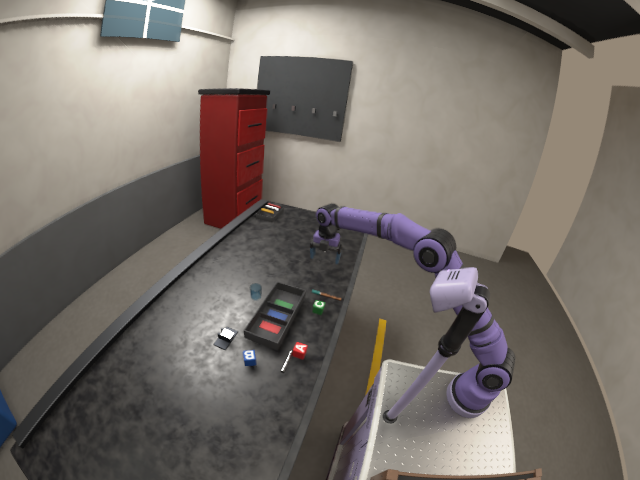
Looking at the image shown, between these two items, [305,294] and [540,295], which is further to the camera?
[540,295]

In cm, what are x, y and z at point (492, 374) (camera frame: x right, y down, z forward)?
(52.6, 41.0, 60.1)

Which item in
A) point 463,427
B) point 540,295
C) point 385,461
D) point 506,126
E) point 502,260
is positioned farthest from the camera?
point 502,260

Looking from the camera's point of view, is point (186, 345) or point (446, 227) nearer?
point (186, 345)

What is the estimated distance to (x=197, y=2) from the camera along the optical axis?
6.857 ft

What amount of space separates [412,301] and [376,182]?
5.850 ft

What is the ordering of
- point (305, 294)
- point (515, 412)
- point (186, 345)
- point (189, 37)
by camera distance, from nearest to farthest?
point (186, 345), point (305, 294), point (515, 412), point (189, 37)

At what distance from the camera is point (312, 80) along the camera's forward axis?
308.1 centimetres

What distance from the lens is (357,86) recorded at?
9.937ft

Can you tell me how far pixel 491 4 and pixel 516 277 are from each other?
3.730 metres

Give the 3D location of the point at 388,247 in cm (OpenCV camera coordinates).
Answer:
(94.5, 10.3, 351.8)

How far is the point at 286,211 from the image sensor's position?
2.042 metres

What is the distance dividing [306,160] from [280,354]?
322.4 centimetres

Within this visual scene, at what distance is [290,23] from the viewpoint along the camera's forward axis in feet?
9.096

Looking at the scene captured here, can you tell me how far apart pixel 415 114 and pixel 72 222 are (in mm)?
4102

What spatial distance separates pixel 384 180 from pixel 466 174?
3.898 feet

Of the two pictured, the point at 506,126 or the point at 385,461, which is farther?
the point at 506,126

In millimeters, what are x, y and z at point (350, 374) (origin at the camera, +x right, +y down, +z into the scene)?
(233, 1028, 1806)

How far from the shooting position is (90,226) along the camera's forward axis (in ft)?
6.263

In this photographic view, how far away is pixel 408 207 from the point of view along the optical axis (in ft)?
11.912

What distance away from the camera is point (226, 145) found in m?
2.730

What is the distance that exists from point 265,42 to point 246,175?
2080 mm

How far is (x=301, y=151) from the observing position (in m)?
3.688
